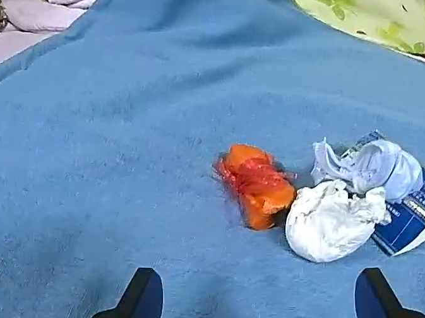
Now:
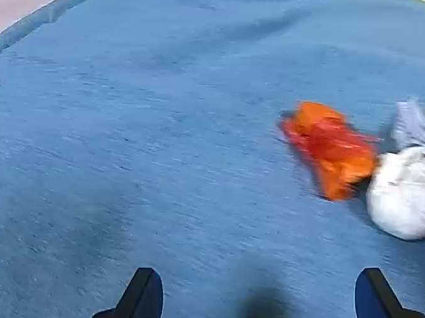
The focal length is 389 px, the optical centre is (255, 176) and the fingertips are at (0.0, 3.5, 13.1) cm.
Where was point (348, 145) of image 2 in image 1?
[267, 182]
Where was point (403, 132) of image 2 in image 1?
[318, 169]
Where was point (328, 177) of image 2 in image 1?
[252, 210]
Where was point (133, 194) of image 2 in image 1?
[86, 223]
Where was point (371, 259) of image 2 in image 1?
[288, 280]
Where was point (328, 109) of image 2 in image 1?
[256, 150]
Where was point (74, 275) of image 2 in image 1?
[36, 286]
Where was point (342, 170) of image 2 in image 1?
[263, 203]
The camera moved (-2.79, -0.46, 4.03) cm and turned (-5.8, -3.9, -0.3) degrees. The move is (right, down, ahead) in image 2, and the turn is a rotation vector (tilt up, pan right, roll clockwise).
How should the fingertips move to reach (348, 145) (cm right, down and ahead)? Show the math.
Match in image 1: (267, 182)
Lens distortion: small
Without the rotation = (267, 182) rotated by (5.8, 3.9, 0.3) degrees = (294, 143)
Disparity in x = 294 − 348 = -54 px
Pixels from centre = 294 − 255 = 39 px
Depth = (focal length × move right − pixels from centre × move ahead) ÷ disparity = (389 × (-2.79) − 39 × 4.03) ÷ (-54) = (-1085.31 − 157.17) ÷ (-54) = -1242.48 ÷ (-54) = 23.0 cm
Right of the camera = (x − centre x) × depth ÷ focal length = (348 − 255) × 23.0 ÷ 389 = 5.5 cm
Down from the camera = (y − centre y) × depth ÷ focal length = (145 − 176) × 23.0 ÷ 389 = -1.8 cm
From the fingertips = (right, down, depth) − fingertips = (5.5, -1.8, 23.0) − (0.0, 3.5, 13.1) = (5.5, -5.3, 9.9) cm
Between the fingers? no
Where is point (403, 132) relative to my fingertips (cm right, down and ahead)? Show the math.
Match in image 1: (318, 169)
Lens distortion: too large to triangulate
Depth by eye ≈ 22.6 cm
Right of the camera ≈ 9.1 cm
Down from the camera ≈ -2.7 cm
From the fingertips = (right, down, depth) − fingertips = (9.1, -2.7, 22.6) − (0.0, 3.5, 13.1) = (9.1, -6.2, 9.5) cm
Between the fingers? no
